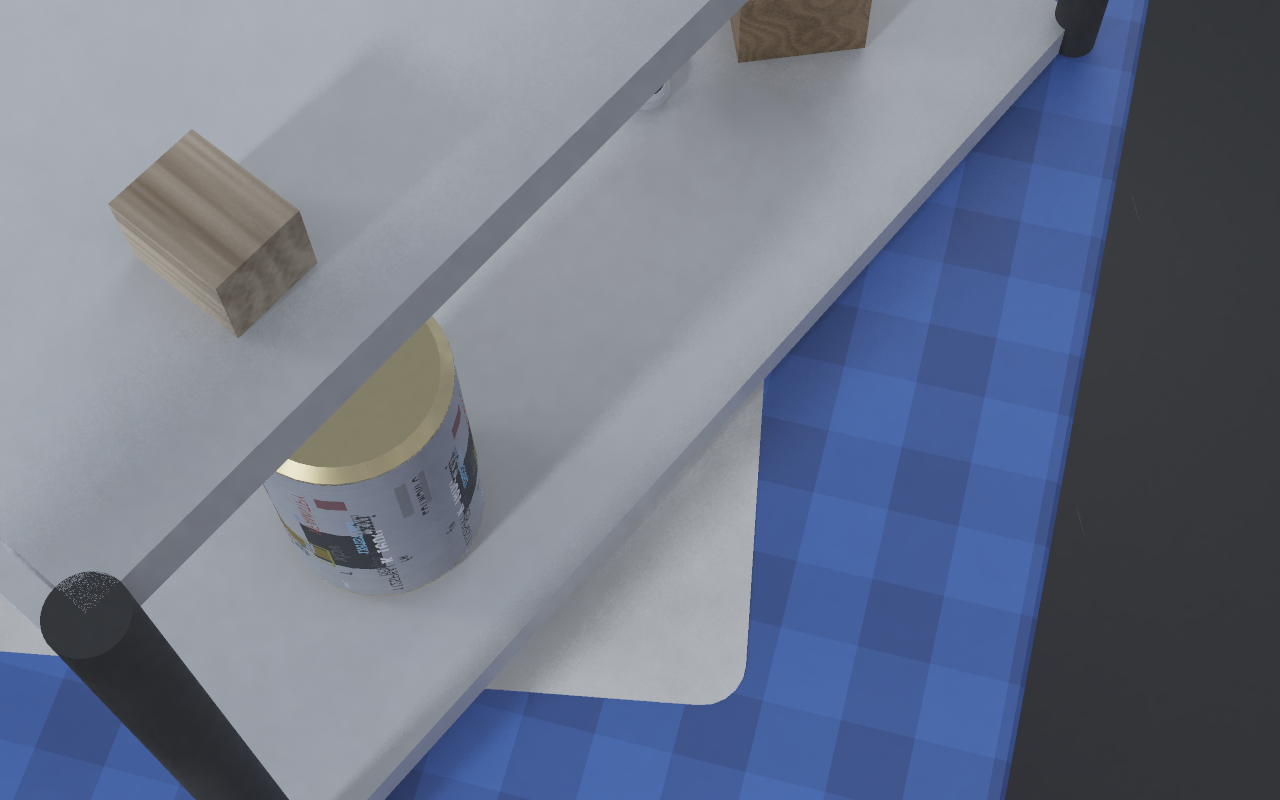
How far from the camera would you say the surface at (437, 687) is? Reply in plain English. Looks like 0.665 meters.
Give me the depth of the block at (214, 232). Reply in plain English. That's 0.420 meters.
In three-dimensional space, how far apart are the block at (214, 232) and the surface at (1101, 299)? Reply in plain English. Estimated: 1.340 meters.
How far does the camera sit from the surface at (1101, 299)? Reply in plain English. Its depth is about 1.659 meters.
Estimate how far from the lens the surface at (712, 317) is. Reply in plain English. About 0.729 meters.
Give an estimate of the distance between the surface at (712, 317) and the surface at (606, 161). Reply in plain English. Around 0.085 meters, point to point.
